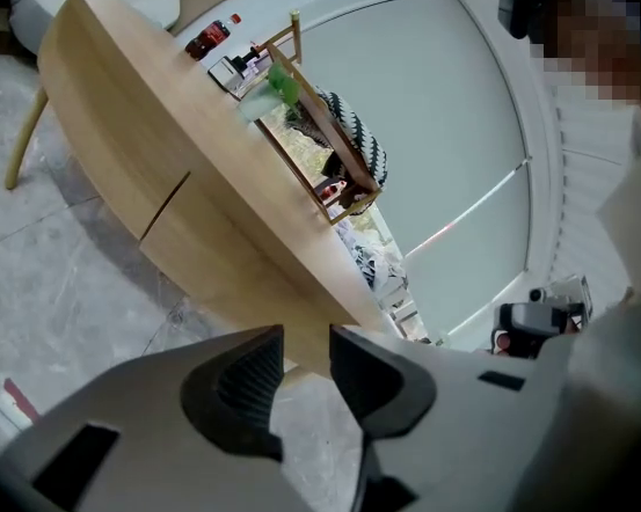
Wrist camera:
Along the camera's viewing axis, the surface at (x=172, y=326) is 36 centimetres out.
Along the camera's viewing axis, the surface at (x=431, y=202) is 115 centimetres out.
Along the camera's viewing axis, the surface at (x=459, y=321) is 200 centimetres out.
Along the camera's viewing axis, the surface at (x=438, y=233) is 129 centimetres out.
Along the camera's viewing axis, the surface at (x=355, y=181) is 76 centimetres out.
Along the camera's viewing axis, the surface at (x=320, y=390) is 76 centimetres out.
The range from the camera to the surface at (x=246, y=83) is 56 centimetres.
From the surface at (x=172, y=326) to the surface at (x=246, y=83) it is 102 centimetres.
